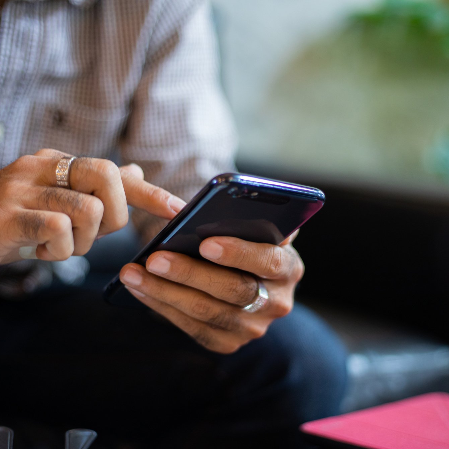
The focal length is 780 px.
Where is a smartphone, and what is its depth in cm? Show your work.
Pixel: (229, 219)
Endpoints: (104, 290), (318, 189)
Apparent size = √((318 - 104)² + (290 - 189)²) = 237 px
Actual size ≈ 14.0 cm
Distance from the camera = focal length · actual size / apparent size = 780 · 14.0 / 237 = 46.1 cm
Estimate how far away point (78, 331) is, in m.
0.61
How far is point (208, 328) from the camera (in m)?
0.54
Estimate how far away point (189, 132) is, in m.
0.65
